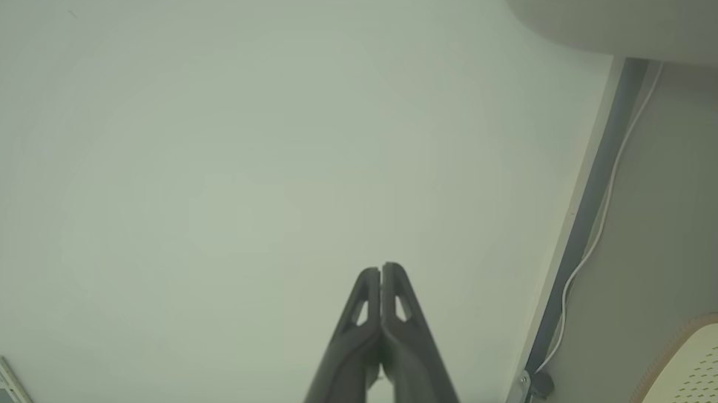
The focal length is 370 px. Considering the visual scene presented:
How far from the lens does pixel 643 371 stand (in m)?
0.580

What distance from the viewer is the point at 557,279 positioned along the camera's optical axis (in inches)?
31.29

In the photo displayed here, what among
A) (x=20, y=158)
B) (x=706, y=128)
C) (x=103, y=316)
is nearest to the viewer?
(x=706, y=128)

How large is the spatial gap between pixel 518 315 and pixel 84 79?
0.959 m

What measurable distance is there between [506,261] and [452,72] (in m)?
0.411

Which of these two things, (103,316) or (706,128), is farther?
(103,316)

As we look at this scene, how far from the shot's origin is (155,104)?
2.013 feet

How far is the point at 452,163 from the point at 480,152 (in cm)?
5.5

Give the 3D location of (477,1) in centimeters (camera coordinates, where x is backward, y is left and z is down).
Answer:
(-58.4, -18.1, -30.7)

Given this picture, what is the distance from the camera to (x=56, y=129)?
62.0cm

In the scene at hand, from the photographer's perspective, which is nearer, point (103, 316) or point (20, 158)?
point (20, 158)

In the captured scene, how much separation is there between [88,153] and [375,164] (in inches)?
19.03

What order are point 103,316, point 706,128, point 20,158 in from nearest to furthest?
point 706,128, point 20,158, point 103,316

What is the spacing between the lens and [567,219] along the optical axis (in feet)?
2.418

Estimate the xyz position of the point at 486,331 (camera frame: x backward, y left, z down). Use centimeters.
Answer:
(-85.0, -30.9, 31.6)

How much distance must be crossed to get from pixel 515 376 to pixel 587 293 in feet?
1.054

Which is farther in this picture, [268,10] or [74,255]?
[74,255]

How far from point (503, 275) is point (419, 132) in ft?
1.248

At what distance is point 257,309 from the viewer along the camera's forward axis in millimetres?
780

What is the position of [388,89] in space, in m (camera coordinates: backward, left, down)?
(-0.624, -0.047, -0.184)

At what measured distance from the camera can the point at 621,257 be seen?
2.153ft

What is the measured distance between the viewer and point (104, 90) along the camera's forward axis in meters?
0.601

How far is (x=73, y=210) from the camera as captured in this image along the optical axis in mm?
676
